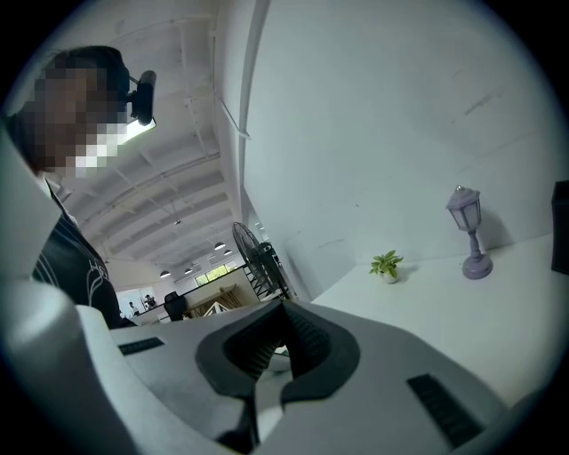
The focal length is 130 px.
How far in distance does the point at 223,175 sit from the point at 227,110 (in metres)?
2.172

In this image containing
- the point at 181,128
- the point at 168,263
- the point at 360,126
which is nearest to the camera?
the point at 360,126

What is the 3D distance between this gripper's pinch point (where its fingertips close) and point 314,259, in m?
0.876

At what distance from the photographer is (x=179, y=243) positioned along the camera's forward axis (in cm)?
402.9

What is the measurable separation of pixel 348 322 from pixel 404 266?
17.62 inches

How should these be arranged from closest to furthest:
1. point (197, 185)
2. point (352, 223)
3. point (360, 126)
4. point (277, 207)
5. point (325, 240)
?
point (360, 126) → point (352, 223) → point (325, 240) → point (277, 207) → point (197, 185)

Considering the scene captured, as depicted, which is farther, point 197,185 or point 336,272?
point 197,185

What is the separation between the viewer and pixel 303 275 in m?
1.246

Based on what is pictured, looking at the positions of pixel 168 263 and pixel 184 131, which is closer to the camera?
pixel 184 131

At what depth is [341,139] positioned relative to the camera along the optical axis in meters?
0.394

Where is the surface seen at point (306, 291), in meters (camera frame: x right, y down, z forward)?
(0.236, 0.688, 1.380)

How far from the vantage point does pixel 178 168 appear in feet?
6.747

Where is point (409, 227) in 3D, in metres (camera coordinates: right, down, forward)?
(0.371, -0.004, 0.315)

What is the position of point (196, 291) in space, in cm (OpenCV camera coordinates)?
(-160.7, 113.8, 204.2)

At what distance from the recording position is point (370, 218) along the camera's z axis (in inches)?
17.09

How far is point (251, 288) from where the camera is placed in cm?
243.3

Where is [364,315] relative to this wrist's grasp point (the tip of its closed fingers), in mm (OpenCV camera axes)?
(207, 162, 166)

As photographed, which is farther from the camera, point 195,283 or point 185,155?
point 195,283

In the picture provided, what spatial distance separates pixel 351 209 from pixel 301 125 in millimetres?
433

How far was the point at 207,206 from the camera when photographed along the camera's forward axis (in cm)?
370.6

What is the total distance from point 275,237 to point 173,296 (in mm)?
2126

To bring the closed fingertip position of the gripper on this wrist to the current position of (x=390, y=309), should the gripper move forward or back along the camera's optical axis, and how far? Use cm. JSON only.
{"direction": "forward", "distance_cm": 12.7}

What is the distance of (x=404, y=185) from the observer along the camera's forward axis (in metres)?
0.286

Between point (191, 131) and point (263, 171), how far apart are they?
6.517 feet

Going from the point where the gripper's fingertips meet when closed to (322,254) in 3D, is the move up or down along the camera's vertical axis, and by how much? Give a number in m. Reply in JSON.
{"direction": "down", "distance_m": 0.107}

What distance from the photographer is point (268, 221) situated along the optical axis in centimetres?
157.0

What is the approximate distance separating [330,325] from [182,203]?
4.266 metres
